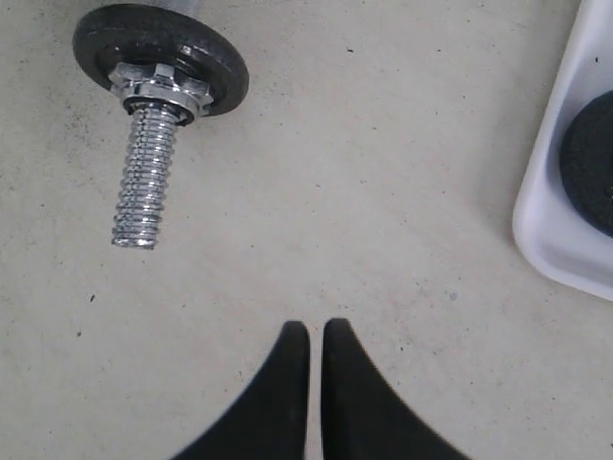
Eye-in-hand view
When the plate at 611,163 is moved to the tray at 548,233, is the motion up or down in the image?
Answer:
Down.
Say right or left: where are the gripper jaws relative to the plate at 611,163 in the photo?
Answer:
Left.
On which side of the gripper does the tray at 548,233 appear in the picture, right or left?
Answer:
Right.
